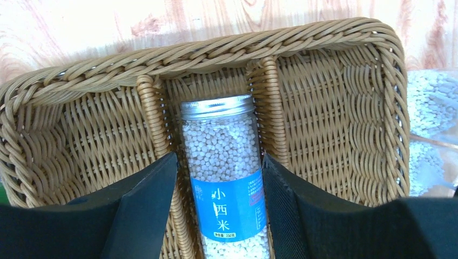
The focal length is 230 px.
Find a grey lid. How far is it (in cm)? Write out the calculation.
Position in the image: (233, 105)
Opposite edges: (181, 112), (252, 103)
Span in the image = √((252 − 181)² + (112 − 103)²) = 72 px
Physical span ≈ 5.2 cm
Distance from the camera = focal length × physical span / span in the image = 230 × 5.2 / 72 = 16.6 cm
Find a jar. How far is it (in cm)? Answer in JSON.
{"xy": [220, 125], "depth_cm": 16.2}
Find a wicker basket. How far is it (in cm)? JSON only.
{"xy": [89, 113], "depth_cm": 20.2}
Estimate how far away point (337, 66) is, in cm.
22.2
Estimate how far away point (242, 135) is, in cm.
16.7
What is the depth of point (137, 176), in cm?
10.2
